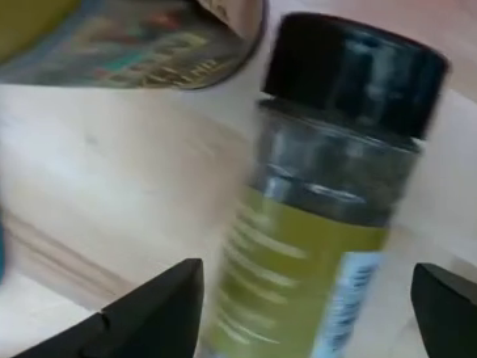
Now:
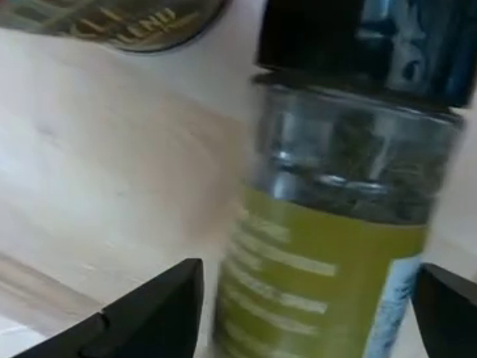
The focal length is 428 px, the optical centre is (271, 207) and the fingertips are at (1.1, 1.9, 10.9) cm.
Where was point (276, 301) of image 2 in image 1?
[259, 275]
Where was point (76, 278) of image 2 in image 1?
[111, 260]
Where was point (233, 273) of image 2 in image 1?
[230, 252]
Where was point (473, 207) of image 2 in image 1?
[444, 207]
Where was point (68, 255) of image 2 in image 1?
[105, 241]
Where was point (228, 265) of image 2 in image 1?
[227, 246]
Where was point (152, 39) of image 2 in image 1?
[198, 81]
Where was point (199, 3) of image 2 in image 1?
[235, 53]
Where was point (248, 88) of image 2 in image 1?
[257, 112]
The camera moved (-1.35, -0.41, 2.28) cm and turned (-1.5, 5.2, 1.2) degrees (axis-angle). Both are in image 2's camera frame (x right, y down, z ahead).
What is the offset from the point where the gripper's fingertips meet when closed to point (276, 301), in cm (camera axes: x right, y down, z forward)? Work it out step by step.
In image 1: (259, 275)
Lens distortion: small
Corrected for the turn = (259, 275) rotated by (1.5, -5.2, -1.2) degrees = (221, 265)
Parallax in x = 221 - 276 = -55 px
Pixels from centre = 221 - 271 = -50 px
Depth = (focal length · move right - pixels from centre · move ahead) / parallax = (428 · (-1.35) - (-50) · 2.28) / (-55) = (-577.8 - (-114)) / (-55) = -463.8 / (-55) = 8.4 cm
Right of the camera = (x - centre x) · depth / focal length = (276 - 271) · 8.4 / 428 = 0.1 cm
Down from the camera = (y - centre y) · depth / focal length = (301 - 207) · 8.4 / 428 = 1.8 cm
Offset = (right, down, depth) - fingertips = (0.1, 1.8, 8.4) - (1.1, 1.9, 10.9) = (-1.0, -0.1, -2.5) cm
If I closed now, would that point be between the fingertips? yes
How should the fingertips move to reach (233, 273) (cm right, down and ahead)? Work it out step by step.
In image 1: (230, 252)
Lens distortion: small
Corrected for the turn = (230, 252) rotated by (1.5, -5.2, -1.2) degrees = (191, 242)
Parallax in x = 191 - 233 = -42 px
Pixels from centre = 191 - 271 = -80 px
Depth = (focal length · move right - pixels from centre · move ahead) / parallax = (428 · (-1.35) - (-80) · 2.28) / (-42) = (-577.8 - (-182.4)) / (-42) = -395.4 / (-42) = 9.4 cm
Right of the camera = (x - centre x) · depth / focal length = (233 - 271) · 9.4 / 428 = -0.8 cm
Down from the camera = (y - centre y) · depth / focal length = (273 - 207) · 9.4 / 428 = 1.4 cm
Offset = (right, down, depth) - fingertips = (-0.8, 1.4, 9.4) - (1.1, 1.9, 10.9) = (-1.9, -0.5, -1.5) cm
If I closed now, would that point be between the fingertips? yes
